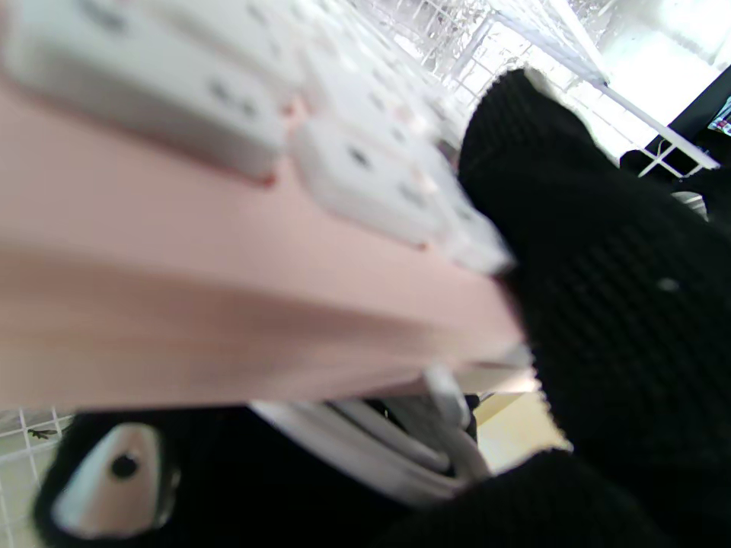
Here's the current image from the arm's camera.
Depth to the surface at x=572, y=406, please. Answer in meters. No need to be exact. The depth is 0.06 meters.
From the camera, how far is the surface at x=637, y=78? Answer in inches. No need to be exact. Somewhere near 17 inches.
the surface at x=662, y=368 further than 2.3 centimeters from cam Yes.
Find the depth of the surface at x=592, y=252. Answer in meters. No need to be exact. Estimated at 0.06 meters.
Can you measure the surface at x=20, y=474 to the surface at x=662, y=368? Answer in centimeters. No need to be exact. Roughly 39 centimeters.
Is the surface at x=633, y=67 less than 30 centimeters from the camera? No.
